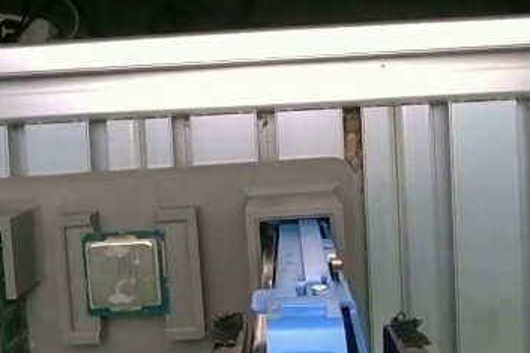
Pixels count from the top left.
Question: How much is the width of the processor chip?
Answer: Around 34 mm

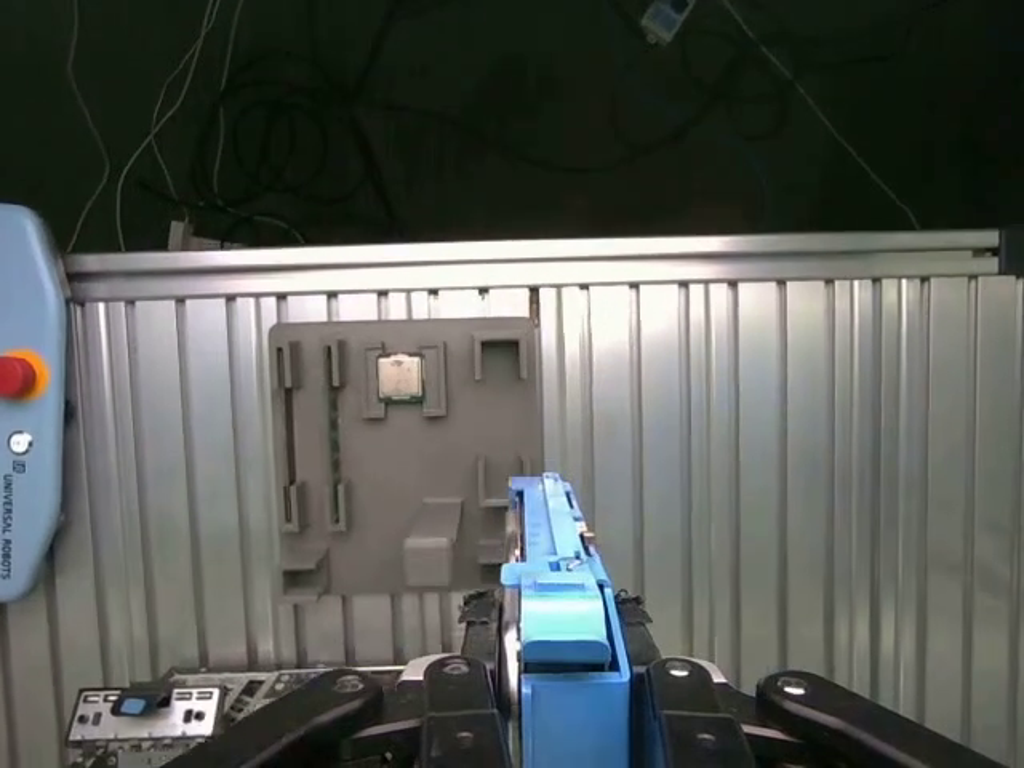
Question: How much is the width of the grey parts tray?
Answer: Around 205 mm

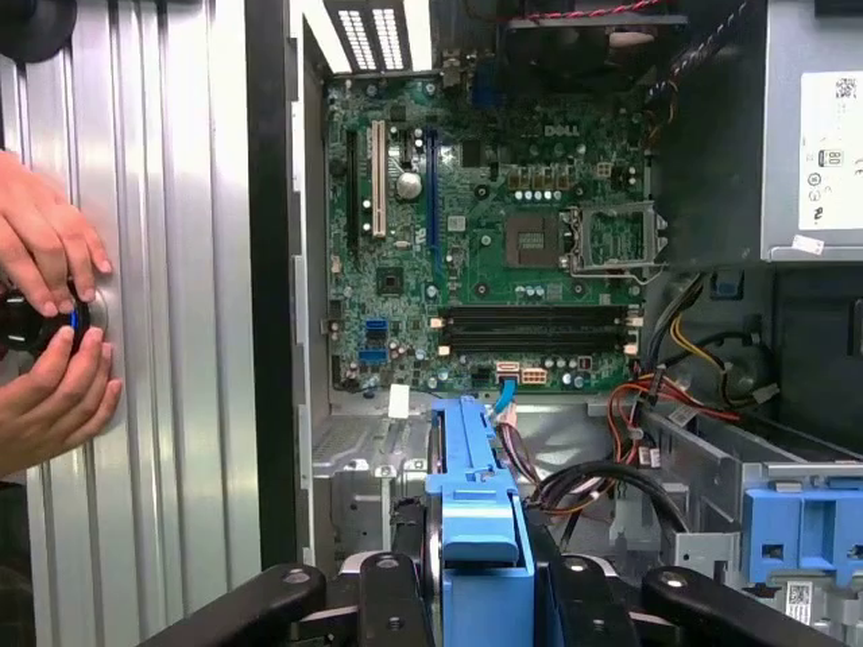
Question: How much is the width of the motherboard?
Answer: Around 249 mm

